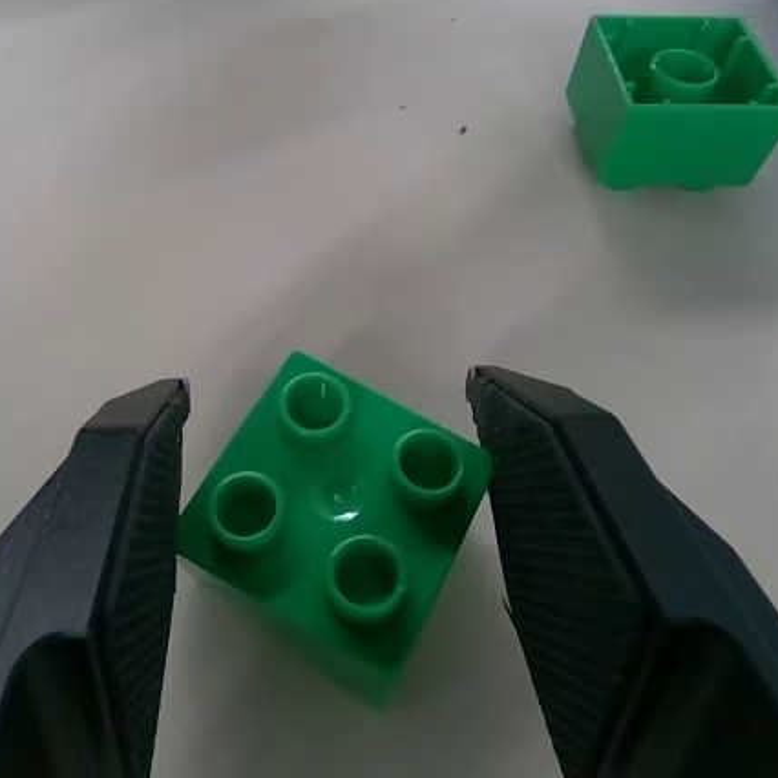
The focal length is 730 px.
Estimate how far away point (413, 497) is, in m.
0.088
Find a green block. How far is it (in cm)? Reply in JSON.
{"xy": [336, 523], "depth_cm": 8.9}
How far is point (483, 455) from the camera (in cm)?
9.3
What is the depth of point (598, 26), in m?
0.145
